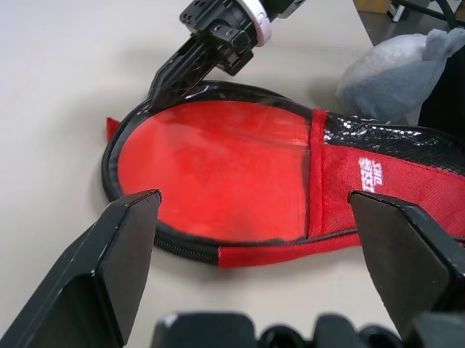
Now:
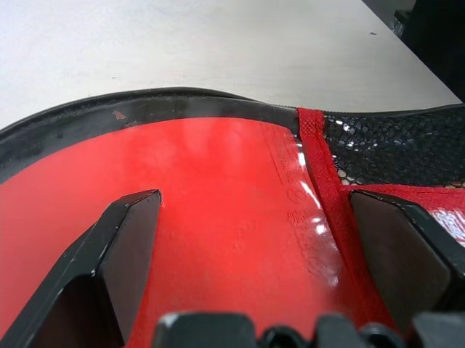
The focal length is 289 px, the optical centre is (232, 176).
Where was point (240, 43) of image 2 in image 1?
[285, 71]
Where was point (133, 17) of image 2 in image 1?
hidden
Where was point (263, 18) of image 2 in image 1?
[306, 55]
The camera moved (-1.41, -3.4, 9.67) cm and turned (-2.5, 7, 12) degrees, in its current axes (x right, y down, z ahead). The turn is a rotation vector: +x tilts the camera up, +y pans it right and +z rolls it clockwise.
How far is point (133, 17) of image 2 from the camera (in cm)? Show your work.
In image 1: hidden, so can't triangulate
Estimated depth ≈ 26.6 cm
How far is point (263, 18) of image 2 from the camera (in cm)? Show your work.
In image 1: (306, 55)
Lens distortion: small
Corrected for the turn = (306, 55) rotated by (2.5, -7, -12) degrees = (243, 33)
Shift in x = 243 - 263 = -20 px
Pixels from centre = 243 - 232 = 11 px
Depth = (focal length · move right - pixels from centre · move ahead) / shift = (289 · (-1.41) - 11 · 9.67) / (-20) = (-407.49 - 106.37) / (-20) = -513.86 / (-20) = 25.7 cm
